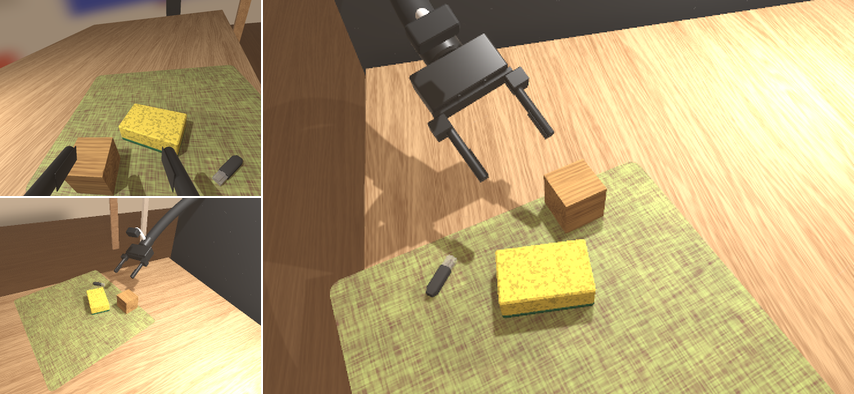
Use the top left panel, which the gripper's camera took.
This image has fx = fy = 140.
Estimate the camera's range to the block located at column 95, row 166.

around 180 mm

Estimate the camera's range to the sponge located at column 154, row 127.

around 236 mm

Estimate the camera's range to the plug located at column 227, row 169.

around 192 mm

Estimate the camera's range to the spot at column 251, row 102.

around 295 mm

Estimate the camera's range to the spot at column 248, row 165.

around 204 mm

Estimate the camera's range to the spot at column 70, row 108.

around 383 mm

